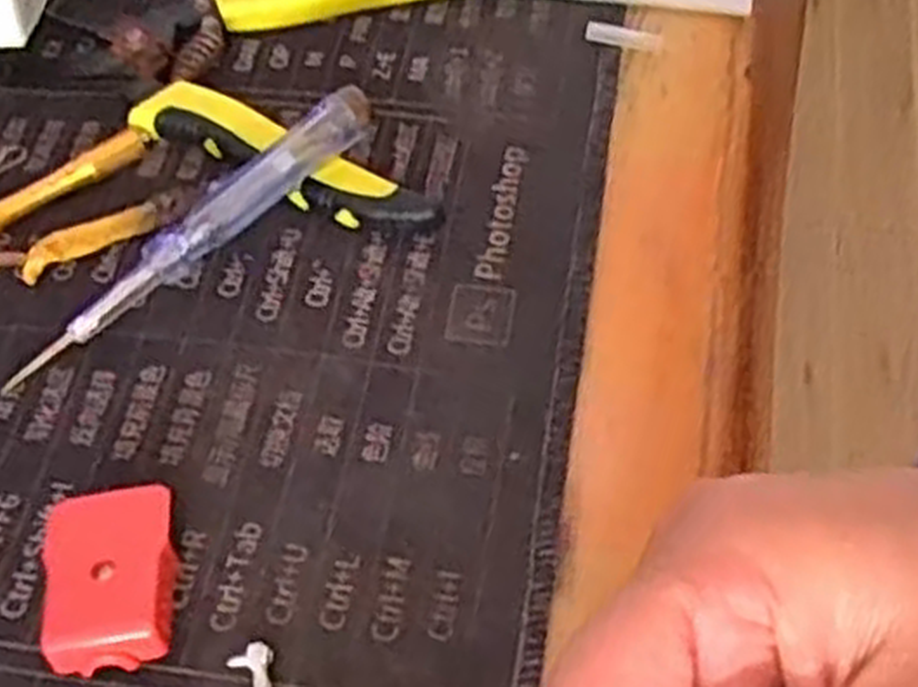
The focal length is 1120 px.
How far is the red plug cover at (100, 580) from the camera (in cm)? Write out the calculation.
Edges: (125, 487), (125, 671)
True size across the view ≈ 4.3 cm
Apparent size = 671 - 487 = 184 px
Depth = focal length * true size / apparent size = 1120 * 4.3 / 184 = 26.2 cm
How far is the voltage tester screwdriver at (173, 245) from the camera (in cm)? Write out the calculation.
Edges: (4, 385), (368, 101)
True size across the view ≈ 12.7 cm
Apparent size = sqrt((368 - 4)^2 + (385 - 101)^2) = 462 px
Depth = focal length * true size / apparent size = 1120 * 12.7 / 462 = 30.8 cm
